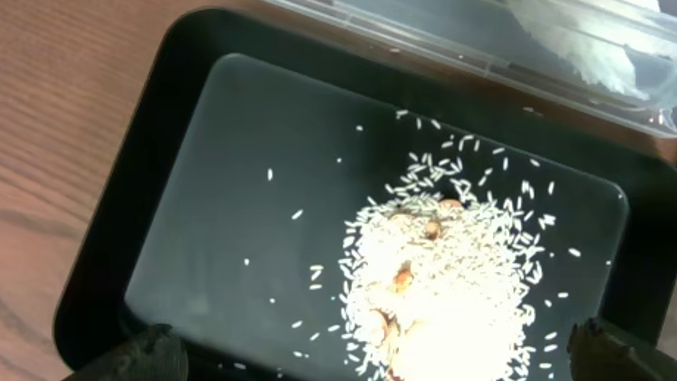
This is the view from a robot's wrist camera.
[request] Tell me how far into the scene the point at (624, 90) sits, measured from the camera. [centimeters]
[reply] 24.3 centimeters
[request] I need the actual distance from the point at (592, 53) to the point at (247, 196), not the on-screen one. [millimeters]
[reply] 191 millimeters
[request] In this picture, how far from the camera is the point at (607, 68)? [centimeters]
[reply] 22.8 centimeters
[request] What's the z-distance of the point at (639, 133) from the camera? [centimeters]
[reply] 25.3 centimeters
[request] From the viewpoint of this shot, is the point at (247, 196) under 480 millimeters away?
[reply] yes
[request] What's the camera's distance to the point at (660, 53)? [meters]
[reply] 0.180 meters
